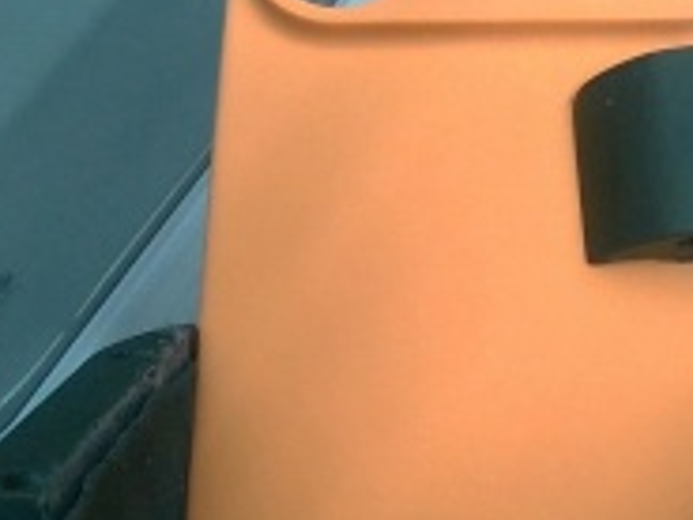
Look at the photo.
### Give me the depth of the orange phone case at pixel (x=491, y=397). Round it.
around 8 cm

### If I drew a straight line from the orange phone case at pixel (x=491, y=397) to the spot at pixel (x=84, y=194), how long would it be? Round it.
around 12 cm

### Q: distance between the spot at pixel (x=642, y=322) and the spot at pixel (x=619, y=224)? Round it.
around 1 cm

